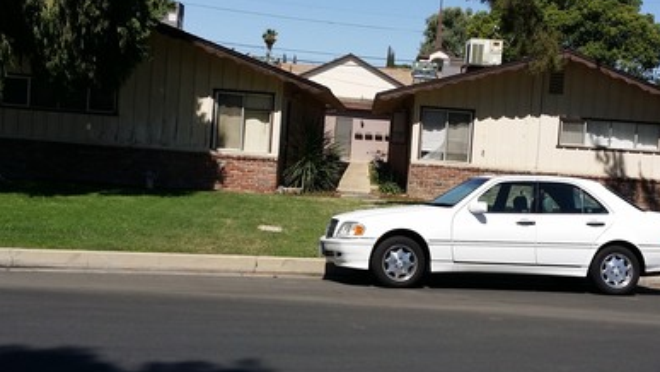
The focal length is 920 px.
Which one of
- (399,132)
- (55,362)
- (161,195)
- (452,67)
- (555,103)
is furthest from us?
(452,67)

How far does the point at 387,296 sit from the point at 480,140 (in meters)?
13.3

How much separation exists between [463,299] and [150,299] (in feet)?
11.6

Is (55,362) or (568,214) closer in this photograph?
(55,362)

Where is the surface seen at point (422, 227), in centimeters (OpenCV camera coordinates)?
(112, 51, 1120)

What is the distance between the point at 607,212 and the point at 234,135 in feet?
39.7

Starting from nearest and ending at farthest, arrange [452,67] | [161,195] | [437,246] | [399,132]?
[437,246] → [161,195] → [399,132] → [452,67]

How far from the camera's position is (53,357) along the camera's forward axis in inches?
270

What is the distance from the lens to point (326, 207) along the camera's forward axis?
747 inches

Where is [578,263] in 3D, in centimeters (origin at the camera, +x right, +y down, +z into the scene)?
(312, 97, 1144)

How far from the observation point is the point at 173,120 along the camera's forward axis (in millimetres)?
22042

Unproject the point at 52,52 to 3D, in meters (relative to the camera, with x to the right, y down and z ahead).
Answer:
(-4.97, -2.40, 16.66)

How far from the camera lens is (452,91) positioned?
2324 centimetres

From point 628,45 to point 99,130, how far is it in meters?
45.8

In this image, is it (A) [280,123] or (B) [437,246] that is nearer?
(B) [437,246]

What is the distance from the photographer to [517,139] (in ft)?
76.2

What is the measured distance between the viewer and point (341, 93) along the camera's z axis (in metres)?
45.0

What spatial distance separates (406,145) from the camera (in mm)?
25344

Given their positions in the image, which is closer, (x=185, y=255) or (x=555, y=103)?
(x=185, y=255)

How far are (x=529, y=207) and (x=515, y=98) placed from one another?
1214 cm

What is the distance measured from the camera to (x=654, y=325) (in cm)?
935

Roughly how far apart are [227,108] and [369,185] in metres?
5.51

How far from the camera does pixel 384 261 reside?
11237 millimetres
